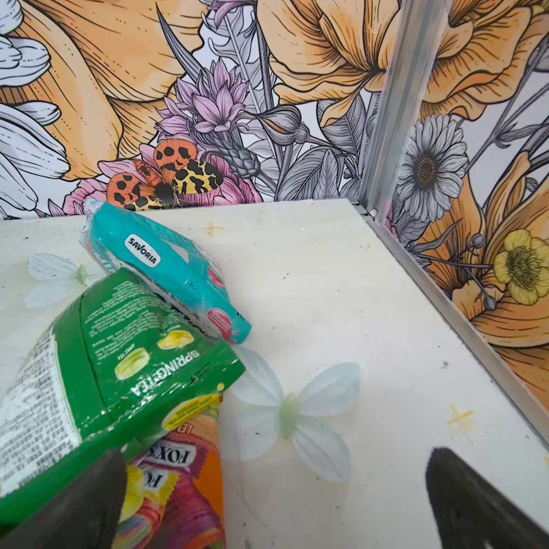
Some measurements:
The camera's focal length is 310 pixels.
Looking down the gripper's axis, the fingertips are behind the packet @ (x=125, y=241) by 115 millimeters.
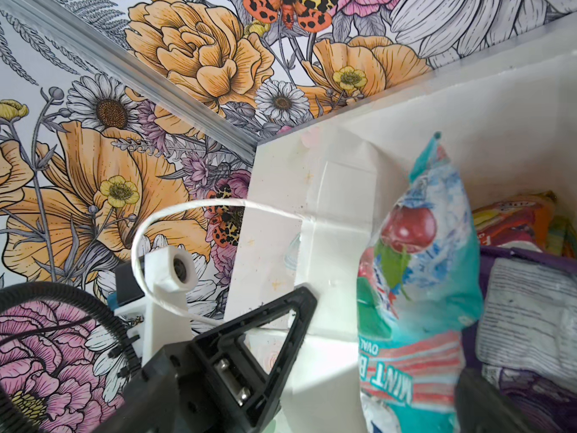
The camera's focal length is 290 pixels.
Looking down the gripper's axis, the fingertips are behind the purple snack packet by 36 millimeters.
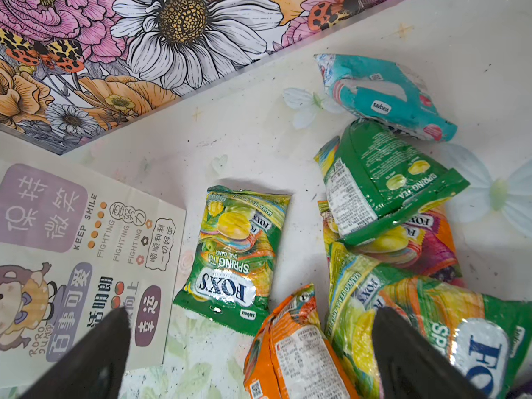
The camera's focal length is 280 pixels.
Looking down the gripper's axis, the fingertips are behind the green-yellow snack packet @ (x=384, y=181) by 170 millimeters.
